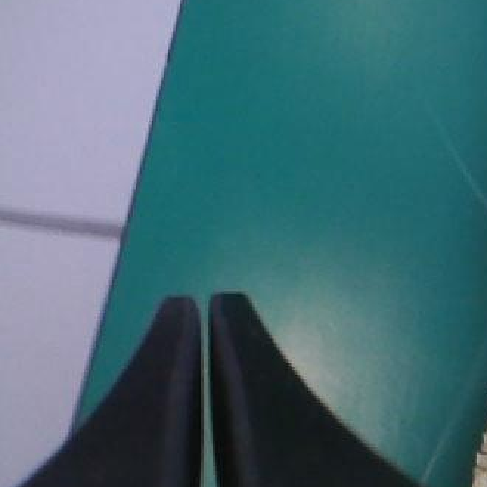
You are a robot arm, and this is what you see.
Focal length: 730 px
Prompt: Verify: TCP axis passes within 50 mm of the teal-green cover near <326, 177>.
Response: nope

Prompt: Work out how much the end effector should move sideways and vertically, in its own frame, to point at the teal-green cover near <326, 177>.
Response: 0.059 m right, then 0.053 m down

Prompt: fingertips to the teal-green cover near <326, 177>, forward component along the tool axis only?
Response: 0.201 m

